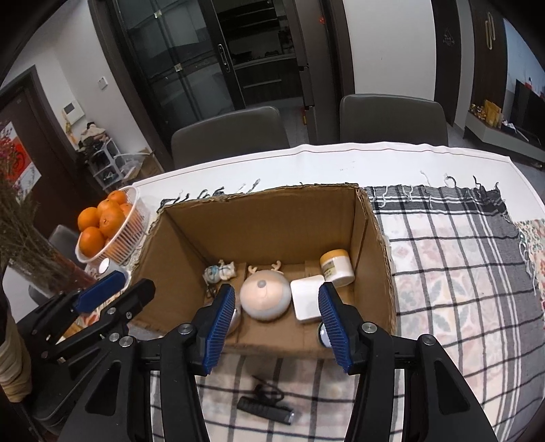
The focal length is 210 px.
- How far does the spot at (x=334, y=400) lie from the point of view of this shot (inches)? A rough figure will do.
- 7 in from the camera.
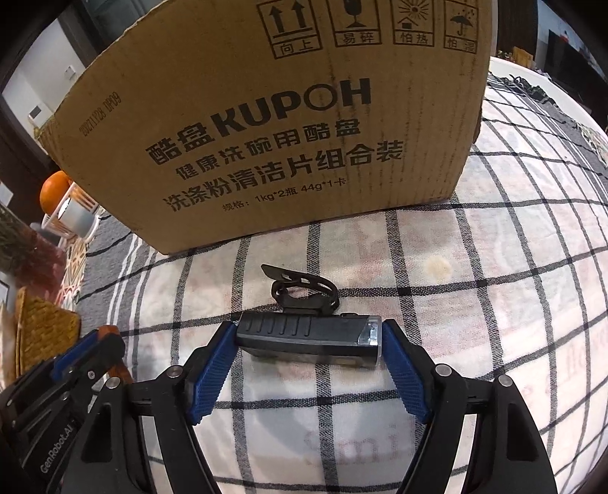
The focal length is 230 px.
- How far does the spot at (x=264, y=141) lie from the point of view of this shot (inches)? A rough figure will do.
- 4 in from the camera.
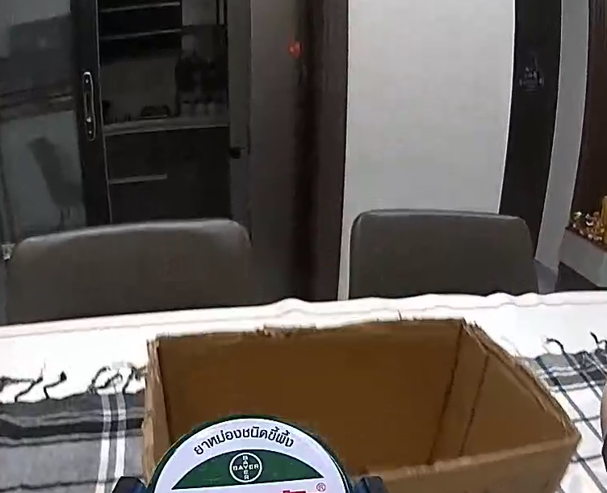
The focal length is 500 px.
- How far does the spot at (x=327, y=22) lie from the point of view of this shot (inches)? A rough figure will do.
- 54 in from the camera.
